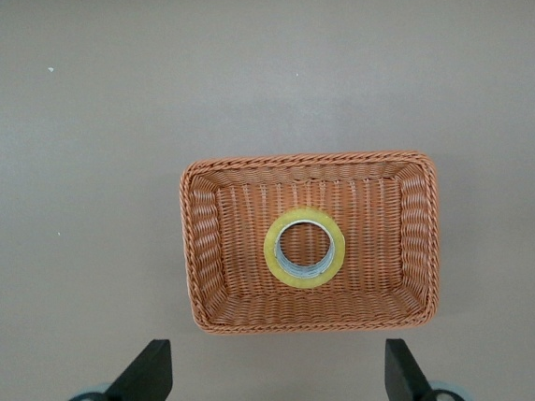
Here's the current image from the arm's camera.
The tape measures 4.5 inches across.
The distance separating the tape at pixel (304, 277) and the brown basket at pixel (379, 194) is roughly 6.5 inches.
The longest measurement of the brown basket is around 13.3 inches.
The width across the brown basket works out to 9.4 inches.
